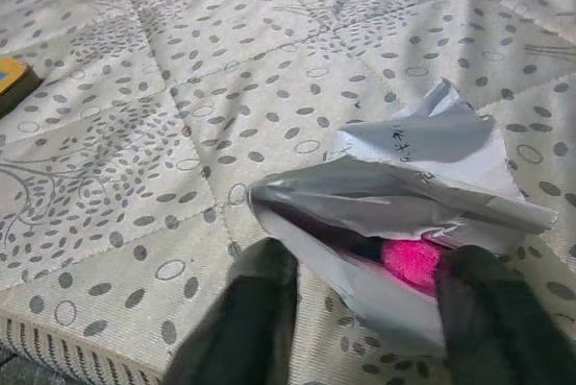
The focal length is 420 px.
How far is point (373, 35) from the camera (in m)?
0.239
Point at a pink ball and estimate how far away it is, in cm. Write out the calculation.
Position in the image: (412, 261)
Opposite edges: (406, 281), (414, 241)
Span in the image = sqrt((414 - 406)^2 + (281 - 241)^2) = 41 px
Physical span: about 1.2 cm
Distance from the camera = focal length * physical span / span in the image = 420 * 1.2 / 41 = 12.3 cm
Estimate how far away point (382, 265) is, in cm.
11.8
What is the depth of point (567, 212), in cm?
15.3
